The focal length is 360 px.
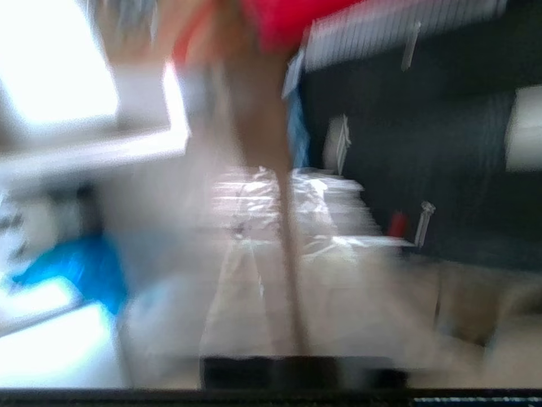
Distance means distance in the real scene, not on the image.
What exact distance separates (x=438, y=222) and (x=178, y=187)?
0.853 meters

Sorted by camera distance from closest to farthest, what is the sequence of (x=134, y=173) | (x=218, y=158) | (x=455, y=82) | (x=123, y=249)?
1. (x=455, y=82)
2. (x=218, y=158)
3. (x=134, y=173)
4. (x=123, y=249)

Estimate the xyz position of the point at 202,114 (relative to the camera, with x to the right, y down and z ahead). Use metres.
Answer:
(-0.151, -0.196, 0.799)

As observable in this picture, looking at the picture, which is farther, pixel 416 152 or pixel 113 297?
pixel 113 297

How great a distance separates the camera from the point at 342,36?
34.1 cm

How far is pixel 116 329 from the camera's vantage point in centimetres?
212.5

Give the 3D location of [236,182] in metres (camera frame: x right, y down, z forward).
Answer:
(-0.077, -0.046, 0.805)

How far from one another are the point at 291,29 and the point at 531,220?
0.272 m

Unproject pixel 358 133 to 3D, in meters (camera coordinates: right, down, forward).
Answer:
(0.081, -0.065, 0.348)

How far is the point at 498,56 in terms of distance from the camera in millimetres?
254

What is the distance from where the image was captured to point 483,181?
0.276m

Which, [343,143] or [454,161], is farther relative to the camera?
[343,143]

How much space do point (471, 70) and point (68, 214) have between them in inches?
77.84

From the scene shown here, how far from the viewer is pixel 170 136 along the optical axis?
0.693 metres

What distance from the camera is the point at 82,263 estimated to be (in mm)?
1812

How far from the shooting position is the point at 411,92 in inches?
11.92

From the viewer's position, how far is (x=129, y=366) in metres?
2.098

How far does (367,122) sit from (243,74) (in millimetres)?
428

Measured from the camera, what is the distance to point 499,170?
10.45 inches

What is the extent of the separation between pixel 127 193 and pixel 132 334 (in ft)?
2.836

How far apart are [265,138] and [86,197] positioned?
1.606 metres

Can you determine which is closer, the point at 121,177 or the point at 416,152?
the point at 416,152

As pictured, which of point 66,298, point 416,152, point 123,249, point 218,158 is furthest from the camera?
point 66,298
